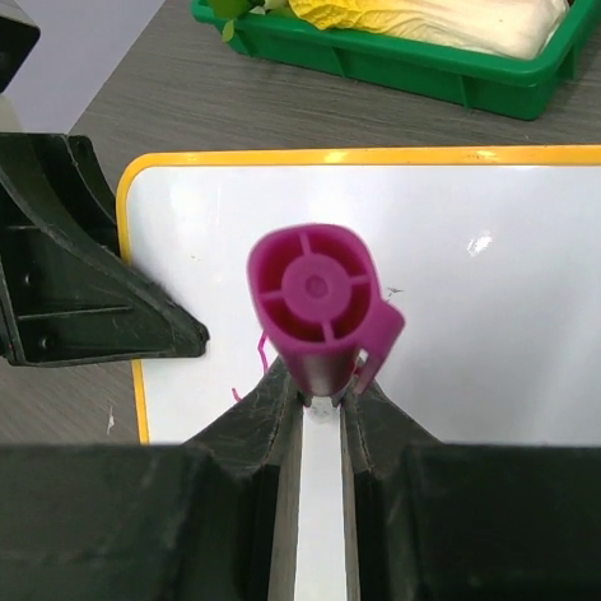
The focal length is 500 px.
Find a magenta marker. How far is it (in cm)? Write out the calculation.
Position in the image: (322, 311)
Opposite edges: (269, 337), (377, 280)
Apparent size = √((377 - 269)² + (337 - 280)²) = 122 px
Real size ≈ 1.4 cm
Depth = focal length × real size / apparent size = 500 × 1.4 / 122 = 5.7 cm
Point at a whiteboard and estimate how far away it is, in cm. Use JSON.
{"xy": [565, 296], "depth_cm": 15.1}
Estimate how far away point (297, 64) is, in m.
0.48
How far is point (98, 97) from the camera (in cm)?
60.7
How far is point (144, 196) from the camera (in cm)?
22.4
